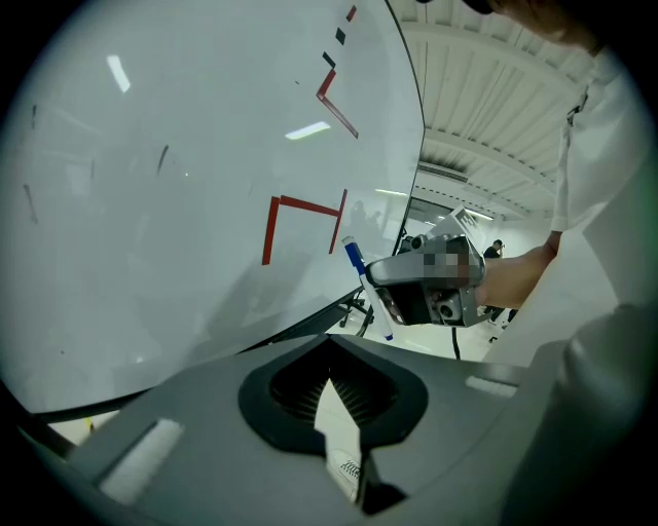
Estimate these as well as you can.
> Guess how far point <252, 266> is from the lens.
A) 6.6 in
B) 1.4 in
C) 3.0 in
A)
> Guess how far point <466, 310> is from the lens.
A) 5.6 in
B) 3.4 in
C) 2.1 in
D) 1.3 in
A)
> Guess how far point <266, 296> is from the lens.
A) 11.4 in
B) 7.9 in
B)
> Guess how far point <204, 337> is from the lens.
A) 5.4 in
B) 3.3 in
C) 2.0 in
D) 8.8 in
A)
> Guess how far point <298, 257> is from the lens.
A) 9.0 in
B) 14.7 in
A)
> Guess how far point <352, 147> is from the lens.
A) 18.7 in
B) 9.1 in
B)
